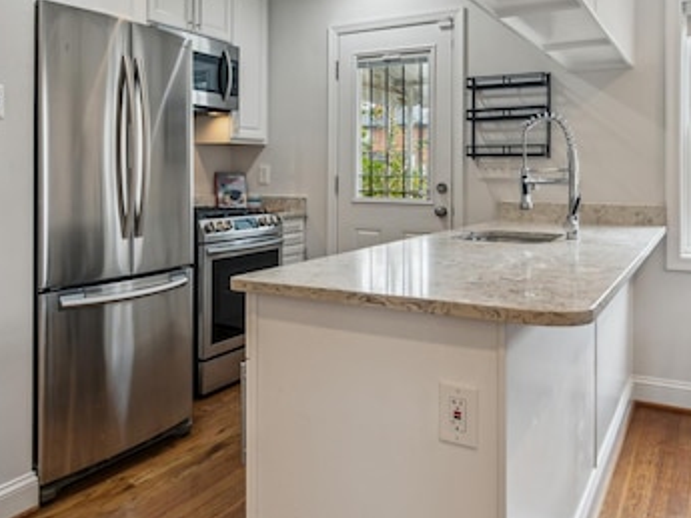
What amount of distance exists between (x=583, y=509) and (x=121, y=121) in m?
2.13

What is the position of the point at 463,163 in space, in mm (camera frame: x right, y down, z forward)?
(675, -570, 3888)

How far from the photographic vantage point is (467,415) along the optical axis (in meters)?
1.40

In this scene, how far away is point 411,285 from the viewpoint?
155 cm

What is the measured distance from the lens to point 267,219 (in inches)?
154

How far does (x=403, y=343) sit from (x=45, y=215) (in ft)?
4.81

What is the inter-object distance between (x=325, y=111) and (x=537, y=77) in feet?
4.35

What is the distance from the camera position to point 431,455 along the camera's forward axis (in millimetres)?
1464

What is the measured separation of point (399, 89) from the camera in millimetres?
4045

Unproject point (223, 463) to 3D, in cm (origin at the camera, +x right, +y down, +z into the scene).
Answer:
(-52, 84, 281)

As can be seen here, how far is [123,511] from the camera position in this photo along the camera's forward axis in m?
2.38

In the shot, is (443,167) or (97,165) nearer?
(97,165)

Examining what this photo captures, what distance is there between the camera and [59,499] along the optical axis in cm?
243

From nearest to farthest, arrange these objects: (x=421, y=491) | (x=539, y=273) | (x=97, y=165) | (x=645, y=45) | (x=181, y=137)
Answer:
(x=421, y=491) → (x=539, y=273) → (x=97, y=165) → (x=181, y=137) → (x=645, y=45)

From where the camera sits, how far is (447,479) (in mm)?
1449

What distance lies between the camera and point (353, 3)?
162 inches

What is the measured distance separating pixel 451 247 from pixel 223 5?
2436mm

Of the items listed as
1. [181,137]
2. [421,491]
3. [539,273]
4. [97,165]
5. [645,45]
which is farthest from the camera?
[645,45]

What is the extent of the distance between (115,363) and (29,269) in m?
0.56

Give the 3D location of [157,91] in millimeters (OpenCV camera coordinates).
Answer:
(-809, -722, 2705)

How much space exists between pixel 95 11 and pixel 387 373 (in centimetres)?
198

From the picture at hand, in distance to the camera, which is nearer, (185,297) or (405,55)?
(185,297)

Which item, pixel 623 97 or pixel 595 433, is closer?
pixel 595 433
